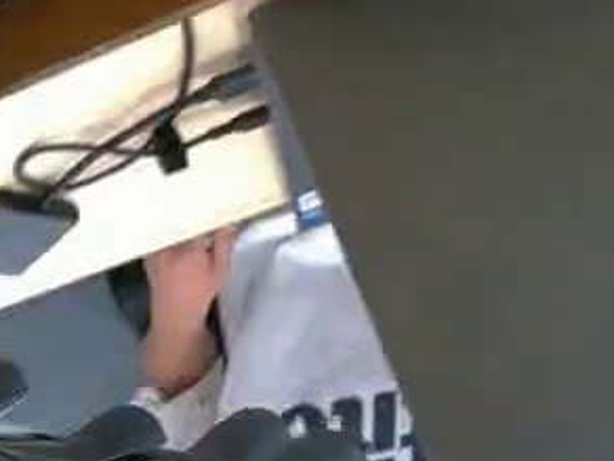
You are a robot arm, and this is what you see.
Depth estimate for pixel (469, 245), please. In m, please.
0.305 m, roughly.
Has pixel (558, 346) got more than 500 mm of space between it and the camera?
no
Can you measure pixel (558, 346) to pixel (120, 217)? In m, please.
Around 0.321 m, point to point.
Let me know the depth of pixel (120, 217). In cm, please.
Looks like 54.0 cm.
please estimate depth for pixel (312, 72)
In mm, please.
Looks like 371 mm.
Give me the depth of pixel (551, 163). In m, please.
0.320 m from the camera.
